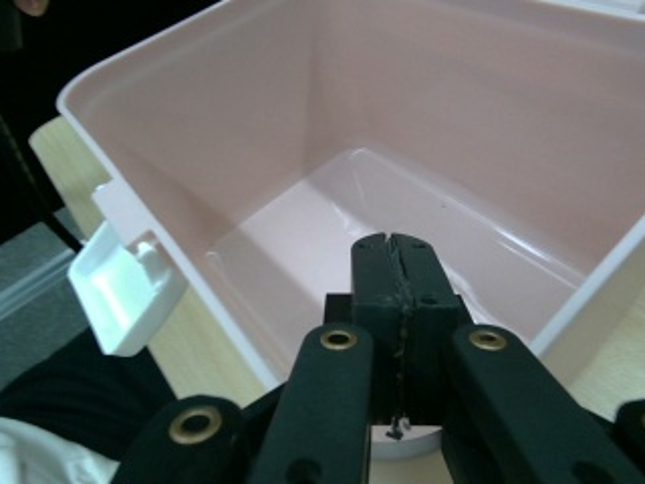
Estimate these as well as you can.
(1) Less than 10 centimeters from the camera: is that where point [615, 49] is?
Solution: no
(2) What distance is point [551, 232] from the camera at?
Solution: ~22.4 centimeters
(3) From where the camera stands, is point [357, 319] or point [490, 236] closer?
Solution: point [357, 319]
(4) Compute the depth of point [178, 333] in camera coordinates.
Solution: ~26.1 centimeters
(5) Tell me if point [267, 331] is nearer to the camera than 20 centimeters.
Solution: no
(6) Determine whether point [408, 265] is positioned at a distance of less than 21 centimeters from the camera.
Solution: yes
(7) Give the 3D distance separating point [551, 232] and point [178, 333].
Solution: ~21.6 centimeters
